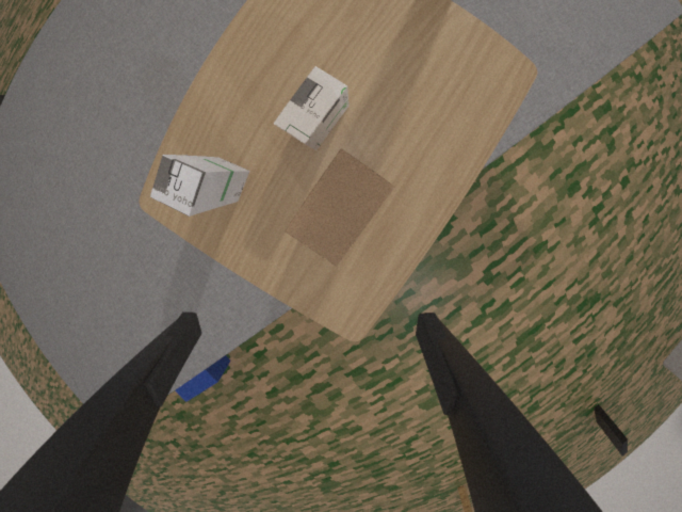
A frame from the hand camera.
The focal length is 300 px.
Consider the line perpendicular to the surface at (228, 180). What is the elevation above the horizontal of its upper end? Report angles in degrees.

0°

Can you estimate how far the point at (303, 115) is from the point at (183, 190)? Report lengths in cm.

13.2 centimetres

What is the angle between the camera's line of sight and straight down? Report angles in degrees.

16°

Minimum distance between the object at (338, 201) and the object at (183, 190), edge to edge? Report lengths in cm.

9.5 centimetres

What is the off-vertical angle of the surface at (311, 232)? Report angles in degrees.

90°

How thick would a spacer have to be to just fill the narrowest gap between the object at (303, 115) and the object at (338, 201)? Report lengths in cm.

3.6 centimetres

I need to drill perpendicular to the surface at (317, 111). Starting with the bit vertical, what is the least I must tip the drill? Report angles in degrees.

0°

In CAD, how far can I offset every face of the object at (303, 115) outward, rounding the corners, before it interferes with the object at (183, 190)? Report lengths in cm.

7.2 centimetres

